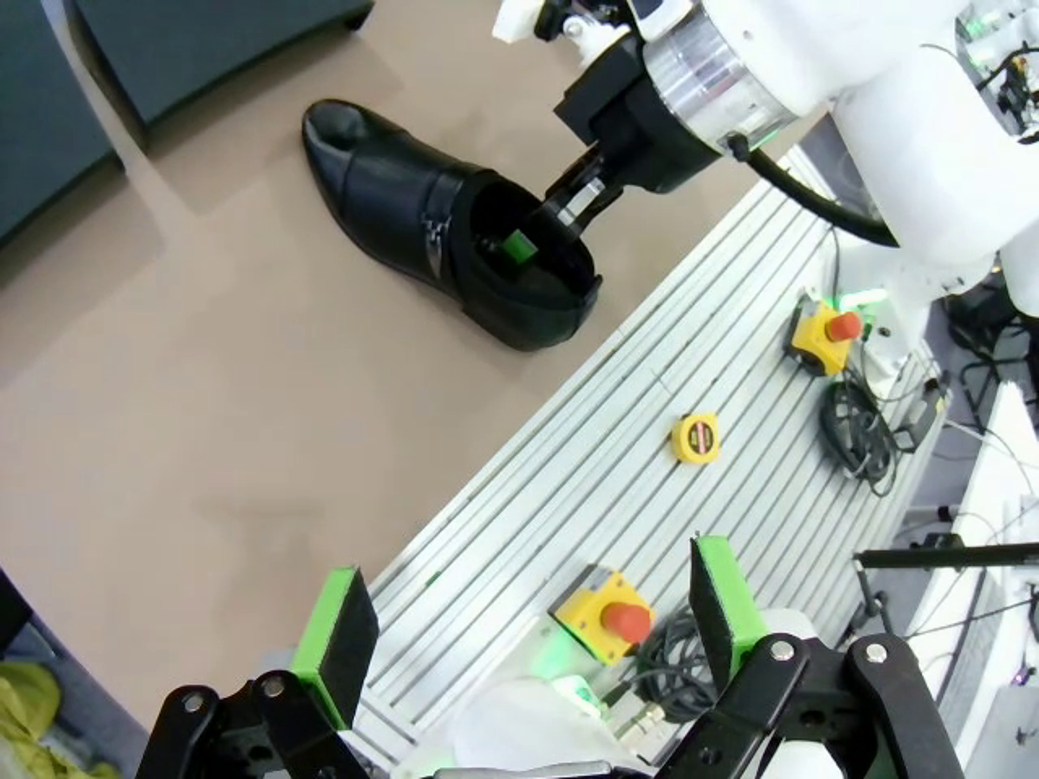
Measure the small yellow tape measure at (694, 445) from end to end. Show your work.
Real size ≈ 5.7 cm
Edges: (694, 414), (694, 463)
Size in the image = 463 − 414 = 49 px
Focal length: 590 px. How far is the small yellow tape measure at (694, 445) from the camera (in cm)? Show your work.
Distance from the camera = focal length × real size ÷ size in the image = 590 × 5.7 ÷ 49 = 68.6 cm
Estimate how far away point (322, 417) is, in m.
0.41
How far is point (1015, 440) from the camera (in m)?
0.86
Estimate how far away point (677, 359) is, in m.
0.70
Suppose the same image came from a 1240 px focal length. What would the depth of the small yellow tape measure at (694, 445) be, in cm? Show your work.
Distance from the camera = focal length × real size ÷ size in the image = 1240 × 5.7 ÷ 49 = 144.2 cm
